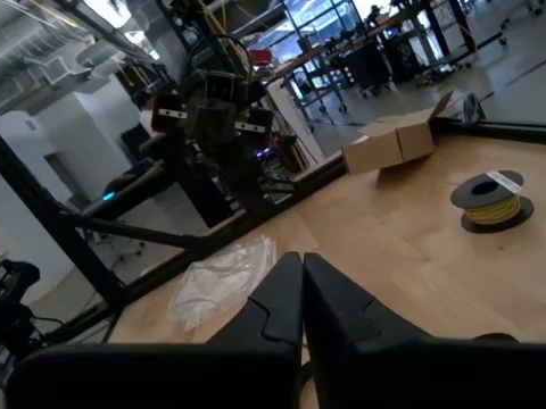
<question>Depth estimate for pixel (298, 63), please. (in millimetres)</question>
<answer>4686 mm.</answer>
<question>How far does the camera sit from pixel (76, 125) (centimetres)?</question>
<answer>482.9 cm.</answer>
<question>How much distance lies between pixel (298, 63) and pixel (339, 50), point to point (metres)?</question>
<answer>0.531 m.</answer>
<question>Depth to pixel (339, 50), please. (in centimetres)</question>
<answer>465.1 cm.</answer>
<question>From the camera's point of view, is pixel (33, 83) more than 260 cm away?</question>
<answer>Yes.</answer>
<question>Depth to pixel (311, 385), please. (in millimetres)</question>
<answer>320 mm.</answer>
